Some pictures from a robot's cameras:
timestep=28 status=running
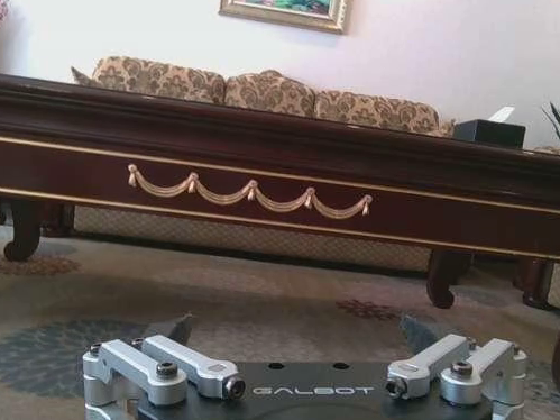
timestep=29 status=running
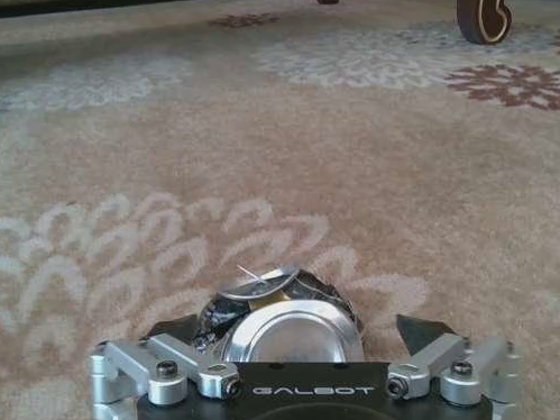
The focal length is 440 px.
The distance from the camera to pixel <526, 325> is 10.1 in.
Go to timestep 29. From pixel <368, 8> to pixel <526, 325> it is 47.3 in.
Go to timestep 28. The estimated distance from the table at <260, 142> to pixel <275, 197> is 4.2 in.
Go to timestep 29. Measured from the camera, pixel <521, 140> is 18.6 in away.
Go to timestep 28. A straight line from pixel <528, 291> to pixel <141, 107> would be 68.5 in long.
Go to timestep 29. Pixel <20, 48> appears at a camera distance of 41.0 in.
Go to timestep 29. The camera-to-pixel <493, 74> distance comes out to 26.5 in.
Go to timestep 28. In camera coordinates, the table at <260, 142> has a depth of 31.7 in.
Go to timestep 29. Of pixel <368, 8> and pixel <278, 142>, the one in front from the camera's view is pixel <278, 142>.
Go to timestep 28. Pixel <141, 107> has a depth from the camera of 30.2 in.
